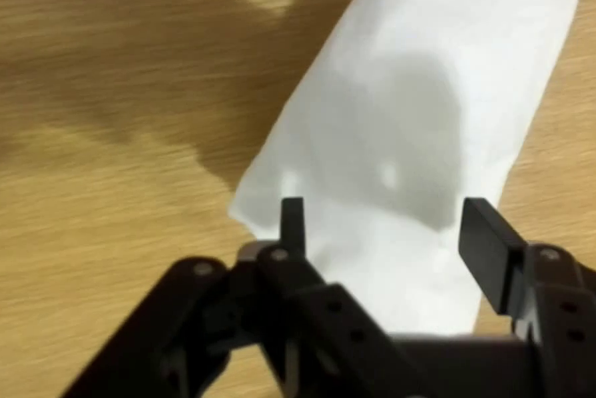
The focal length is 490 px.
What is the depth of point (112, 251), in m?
0.218
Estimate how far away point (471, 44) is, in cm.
17.6
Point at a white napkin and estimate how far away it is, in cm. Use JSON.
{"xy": [397, 137], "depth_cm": 18.1}
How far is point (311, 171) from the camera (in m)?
0.183
